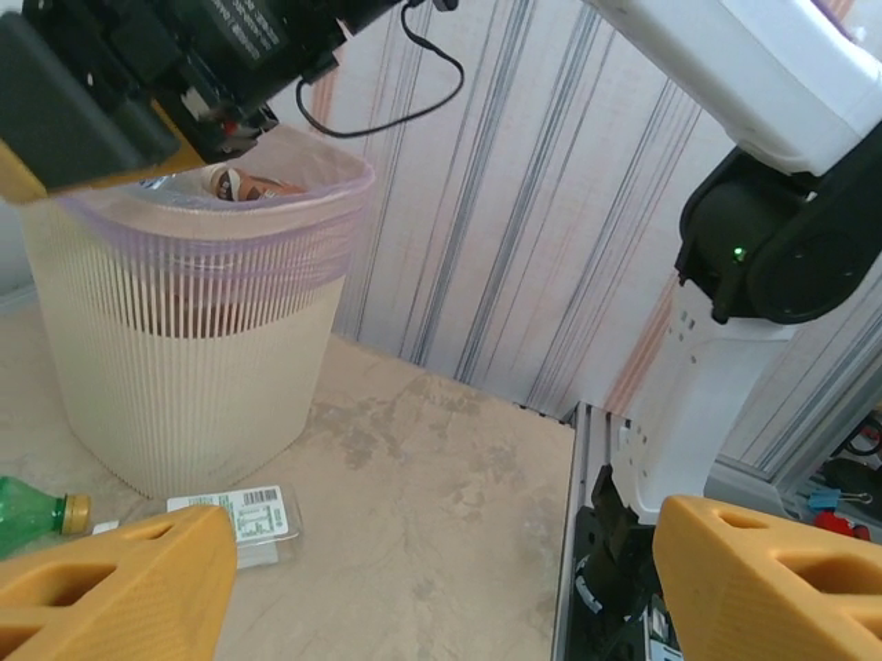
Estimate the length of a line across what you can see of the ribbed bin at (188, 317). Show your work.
Physical size ~ 25.8 cm
Edge pixels: (57, 370), (343, 278)
Size in pixels = sqrt((343 - 57)**2 + (370 - 278)**2) = 300 px
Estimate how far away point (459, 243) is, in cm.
74.6
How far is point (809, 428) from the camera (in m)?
0.717
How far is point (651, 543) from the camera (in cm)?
43.0
